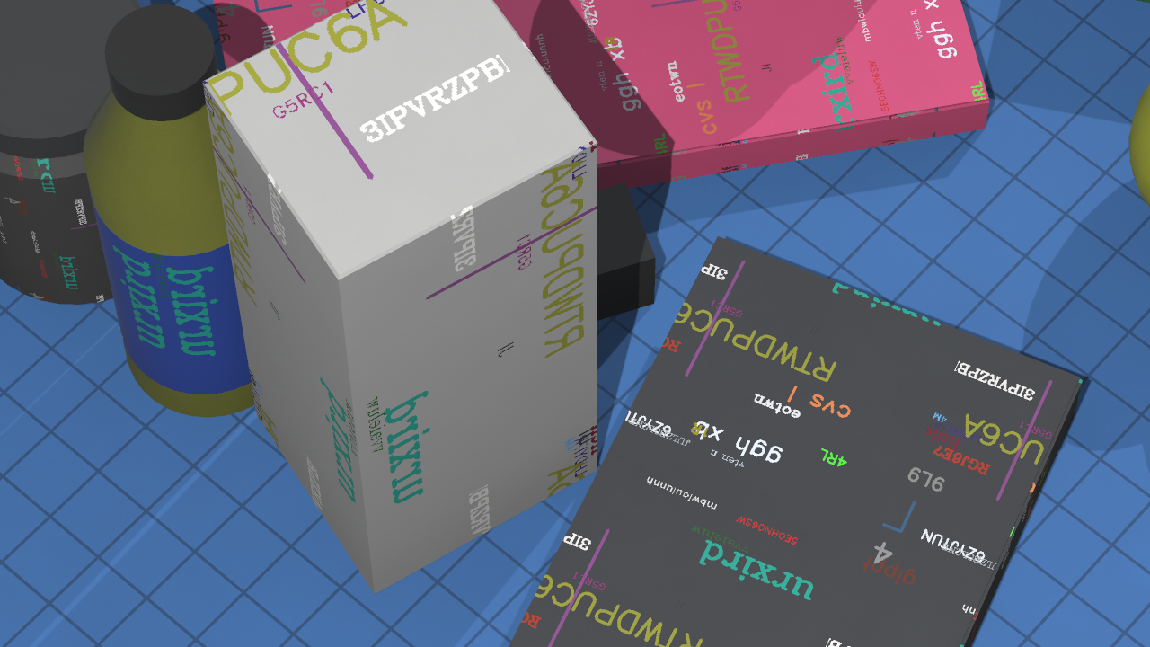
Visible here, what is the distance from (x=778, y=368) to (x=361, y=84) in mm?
205

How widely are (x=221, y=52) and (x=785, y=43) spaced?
0.183m

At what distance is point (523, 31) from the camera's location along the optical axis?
48.90 inches

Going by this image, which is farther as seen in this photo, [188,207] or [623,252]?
[623,252]

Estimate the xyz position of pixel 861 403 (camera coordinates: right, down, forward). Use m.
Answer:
(0.086, 0.024, 1.169)

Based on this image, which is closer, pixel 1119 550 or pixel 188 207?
pixel 188 207

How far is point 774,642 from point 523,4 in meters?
0.240

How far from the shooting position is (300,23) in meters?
1.244

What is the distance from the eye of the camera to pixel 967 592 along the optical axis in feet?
3.733

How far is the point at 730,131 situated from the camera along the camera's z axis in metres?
1.223

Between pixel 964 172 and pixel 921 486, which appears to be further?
pixel 964 172

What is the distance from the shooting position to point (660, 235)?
1.224 m

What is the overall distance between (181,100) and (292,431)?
0.443 ft

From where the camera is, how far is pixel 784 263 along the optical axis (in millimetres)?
1193

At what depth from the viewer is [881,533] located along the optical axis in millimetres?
1147

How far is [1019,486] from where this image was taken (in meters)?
1.155

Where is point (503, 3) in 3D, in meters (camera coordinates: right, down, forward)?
(-0.023, -0.103, 1.247)
